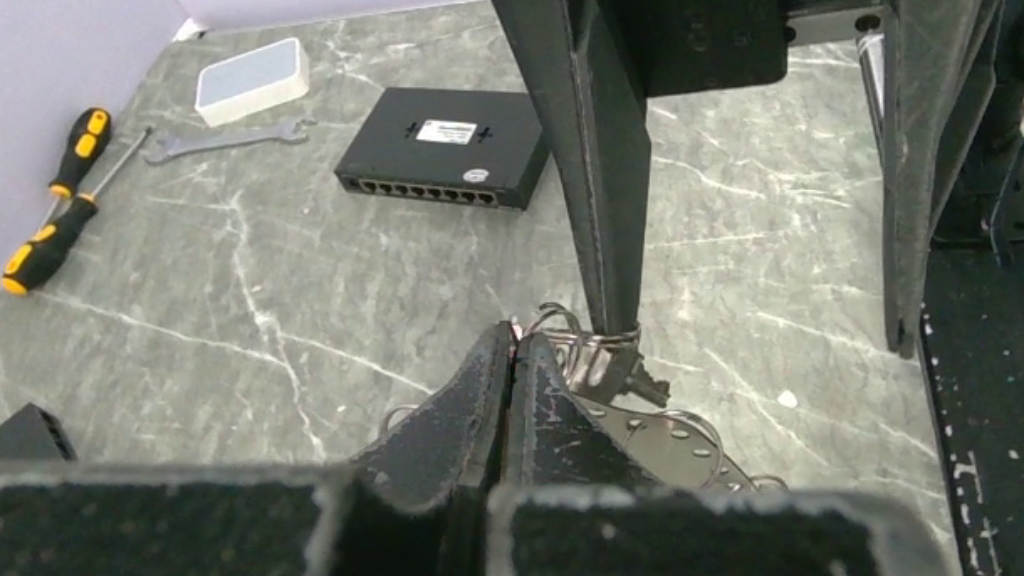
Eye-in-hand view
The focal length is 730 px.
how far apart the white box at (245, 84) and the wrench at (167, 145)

Around 9.5 centimeters, point to point.

